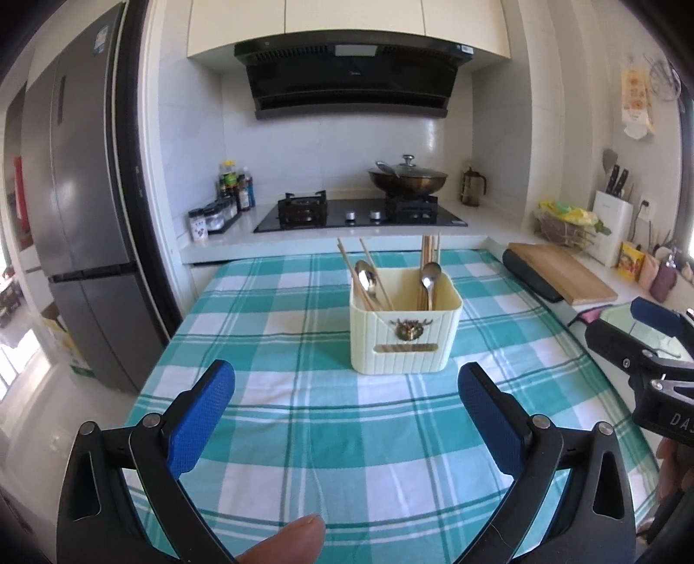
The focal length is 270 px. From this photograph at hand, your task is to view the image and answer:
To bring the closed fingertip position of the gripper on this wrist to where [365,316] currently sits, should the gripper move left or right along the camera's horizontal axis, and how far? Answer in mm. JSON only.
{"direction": "right", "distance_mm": 27}

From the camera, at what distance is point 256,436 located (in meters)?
0.309

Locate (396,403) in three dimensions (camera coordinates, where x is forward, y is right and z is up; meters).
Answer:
(0.357, 0.075, -0.168)

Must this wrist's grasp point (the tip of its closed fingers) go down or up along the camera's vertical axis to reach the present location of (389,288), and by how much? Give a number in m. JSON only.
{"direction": "up", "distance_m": 0.032}

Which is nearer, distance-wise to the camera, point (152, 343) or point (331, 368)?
point (331, 368)

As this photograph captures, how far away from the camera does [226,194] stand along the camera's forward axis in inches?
41.69

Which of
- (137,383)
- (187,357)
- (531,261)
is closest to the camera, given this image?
(187,357)

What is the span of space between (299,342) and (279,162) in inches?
40.10

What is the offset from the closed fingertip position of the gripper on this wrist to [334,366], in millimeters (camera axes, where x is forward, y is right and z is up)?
(296, -17, -95)

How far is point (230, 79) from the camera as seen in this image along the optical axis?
0.927 m

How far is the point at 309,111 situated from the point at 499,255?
96.1 cm

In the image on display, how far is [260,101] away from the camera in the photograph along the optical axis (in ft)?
3.028

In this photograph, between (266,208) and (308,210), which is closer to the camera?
(308,210)

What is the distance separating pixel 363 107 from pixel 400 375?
110.1 cm

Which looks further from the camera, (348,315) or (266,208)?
(266,208)

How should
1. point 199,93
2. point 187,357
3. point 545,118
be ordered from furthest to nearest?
point 199,93 > point 545,118 > point 187,357

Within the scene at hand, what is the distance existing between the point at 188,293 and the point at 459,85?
1551 mm

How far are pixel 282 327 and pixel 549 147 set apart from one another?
1118 mm

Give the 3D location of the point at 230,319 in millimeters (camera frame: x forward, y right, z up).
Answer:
(543, -247, -69)

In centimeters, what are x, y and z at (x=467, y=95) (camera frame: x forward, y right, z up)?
(100.9, 63.4, 98.9)

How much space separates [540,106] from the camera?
0.618 m

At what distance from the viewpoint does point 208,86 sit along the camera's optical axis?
80.8cm

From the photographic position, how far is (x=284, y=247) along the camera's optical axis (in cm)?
78.7

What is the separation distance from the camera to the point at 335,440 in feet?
1.014

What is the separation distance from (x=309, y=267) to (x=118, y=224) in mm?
683

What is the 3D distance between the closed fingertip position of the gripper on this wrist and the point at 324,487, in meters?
0.234

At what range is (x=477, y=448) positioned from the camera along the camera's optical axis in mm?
275
